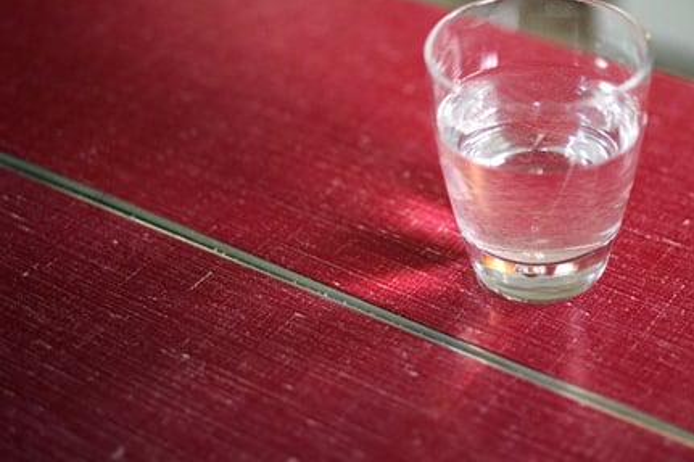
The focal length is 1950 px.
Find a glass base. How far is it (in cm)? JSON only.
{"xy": [538, 276], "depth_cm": 73.9}
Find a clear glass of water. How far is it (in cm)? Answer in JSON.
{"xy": [538, 134], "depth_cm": 77.4}
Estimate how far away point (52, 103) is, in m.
0.855
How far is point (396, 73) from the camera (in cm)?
88.3
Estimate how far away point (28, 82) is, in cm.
86.9
